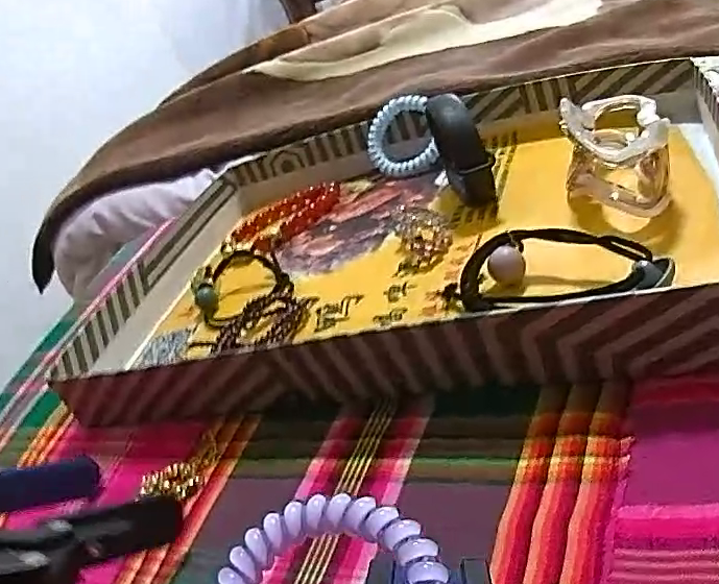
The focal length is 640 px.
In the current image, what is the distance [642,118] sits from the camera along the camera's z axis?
10.40 inches

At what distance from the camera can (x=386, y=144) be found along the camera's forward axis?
41.4cm

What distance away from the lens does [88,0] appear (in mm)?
1677

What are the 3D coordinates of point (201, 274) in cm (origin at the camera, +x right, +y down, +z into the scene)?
(-9.0, -1.2, 36.0)

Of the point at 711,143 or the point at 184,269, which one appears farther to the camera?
the point at 184,269

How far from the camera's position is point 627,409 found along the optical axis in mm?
181

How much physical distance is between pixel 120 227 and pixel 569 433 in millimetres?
725

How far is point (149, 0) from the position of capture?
1891 millimetres

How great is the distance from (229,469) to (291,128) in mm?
564

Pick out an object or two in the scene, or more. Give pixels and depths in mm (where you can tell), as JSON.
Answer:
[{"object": "lilac coil tie", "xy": [320, 554]}, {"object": "tray", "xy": [426, 356], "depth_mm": 207}]

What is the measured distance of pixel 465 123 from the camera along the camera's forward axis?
29.7 centimetres

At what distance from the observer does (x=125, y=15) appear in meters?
1.805

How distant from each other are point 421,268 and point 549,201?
0.235 ft

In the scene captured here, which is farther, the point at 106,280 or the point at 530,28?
the point at 530,28

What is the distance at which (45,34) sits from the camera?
154.4 centimetres

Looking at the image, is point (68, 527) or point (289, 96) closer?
point (68, 527)

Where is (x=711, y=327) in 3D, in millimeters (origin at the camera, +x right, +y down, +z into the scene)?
(101, 7, 167)

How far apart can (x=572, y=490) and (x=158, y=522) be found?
5.28 inches
